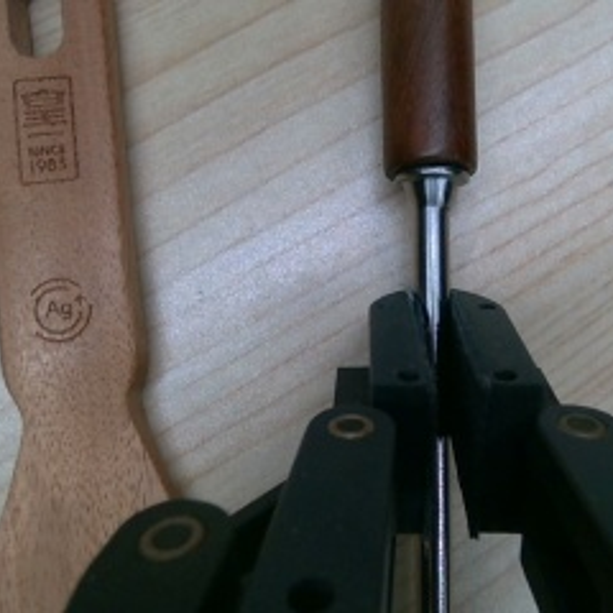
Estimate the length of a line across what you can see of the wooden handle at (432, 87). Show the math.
Physical size ≈ 1.4 cm
Edge pixels: (384, 89), (474, 86)
Size in the image = √((474 - 384)² + (89 - 86)²) = 90 px
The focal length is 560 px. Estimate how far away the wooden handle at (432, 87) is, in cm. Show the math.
Depth = focal length × physical size / size in the image = 560 × 1.4 / 90 = 8.7 cm
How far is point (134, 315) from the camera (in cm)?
10.3
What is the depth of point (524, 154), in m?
0.12
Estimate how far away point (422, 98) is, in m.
0.09
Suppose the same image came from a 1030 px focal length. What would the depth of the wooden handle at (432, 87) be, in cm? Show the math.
Depth = focal length × physical size / size in the image = 1030 × 1.4 / 90 = 16.0 cm
